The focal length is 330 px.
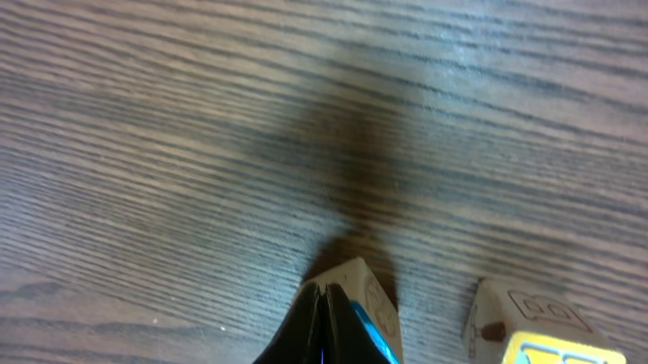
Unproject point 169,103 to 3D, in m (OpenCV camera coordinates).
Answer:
(-0.058, -0.030, 0.125)

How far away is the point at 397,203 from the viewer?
0.119 meters

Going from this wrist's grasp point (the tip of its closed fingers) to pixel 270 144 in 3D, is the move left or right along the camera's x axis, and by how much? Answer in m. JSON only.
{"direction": "left", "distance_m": 0.018}

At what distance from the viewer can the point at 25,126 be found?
13.8cm

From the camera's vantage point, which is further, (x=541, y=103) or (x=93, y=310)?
(x=93, y=310)

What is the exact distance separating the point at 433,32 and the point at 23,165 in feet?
0.576

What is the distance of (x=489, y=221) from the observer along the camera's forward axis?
115 mm

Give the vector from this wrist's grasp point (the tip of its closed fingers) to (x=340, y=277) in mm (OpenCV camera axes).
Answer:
(7, -1, 21)

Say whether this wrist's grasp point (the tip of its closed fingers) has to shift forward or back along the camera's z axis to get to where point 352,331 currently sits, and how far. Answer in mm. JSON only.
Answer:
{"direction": "back", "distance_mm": 30}

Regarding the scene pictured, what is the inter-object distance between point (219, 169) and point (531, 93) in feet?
0.368

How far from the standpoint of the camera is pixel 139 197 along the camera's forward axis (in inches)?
5.36

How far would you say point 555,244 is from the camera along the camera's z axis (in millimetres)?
113

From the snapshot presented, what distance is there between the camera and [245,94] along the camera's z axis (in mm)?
120

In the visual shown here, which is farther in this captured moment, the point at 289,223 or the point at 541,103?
the point at 289,223

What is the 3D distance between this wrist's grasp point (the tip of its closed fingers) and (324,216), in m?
0.037

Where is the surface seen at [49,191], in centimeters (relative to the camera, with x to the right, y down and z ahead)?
(-12.0, 0.5, 14.3)

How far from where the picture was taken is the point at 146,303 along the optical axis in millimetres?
147

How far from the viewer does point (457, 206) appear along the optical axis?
116 millimetres

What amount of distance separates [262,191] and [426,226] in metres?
0.063

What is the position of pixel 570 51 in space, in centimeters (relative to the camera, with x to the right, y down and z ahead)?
(7.7, -4.0, 10.1)

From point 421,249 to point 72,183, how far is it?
14.8 cm

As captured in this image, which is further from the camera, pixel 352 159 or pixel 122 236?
pixel 122 236

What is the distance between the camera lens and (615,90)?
101mm

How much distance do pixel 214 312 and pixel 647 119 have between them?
17.1cm

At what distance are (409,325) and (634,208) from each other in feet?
0.282
